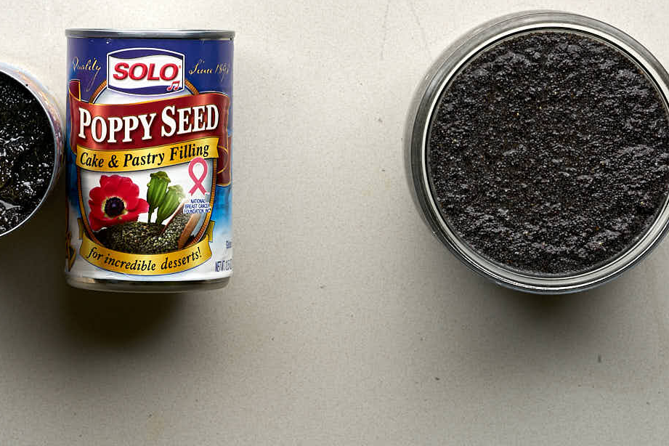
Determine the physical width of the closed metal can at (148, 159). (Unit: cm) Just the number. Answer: 7.0
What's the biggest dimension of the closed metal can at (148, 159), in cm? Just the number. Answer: 11.2
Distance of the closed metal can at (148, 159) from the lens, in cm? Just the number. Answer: 43.7
